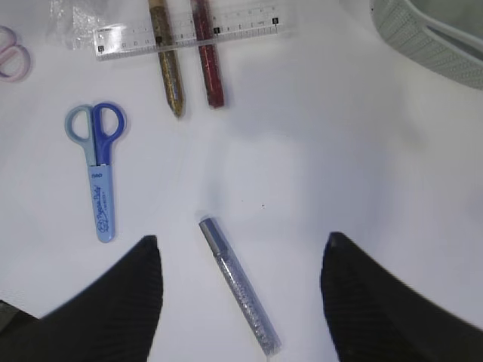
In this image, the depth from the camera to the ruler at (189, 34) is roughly 32.4 cm.
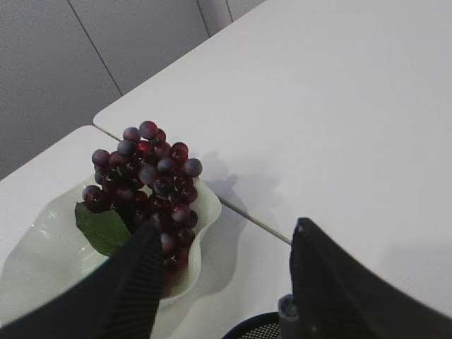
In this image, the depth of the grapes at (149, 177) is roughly 33.1 cm.
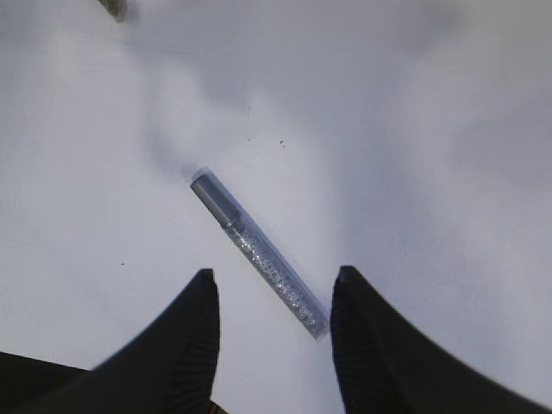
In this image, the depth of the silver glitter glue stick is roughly 25.2 cm.
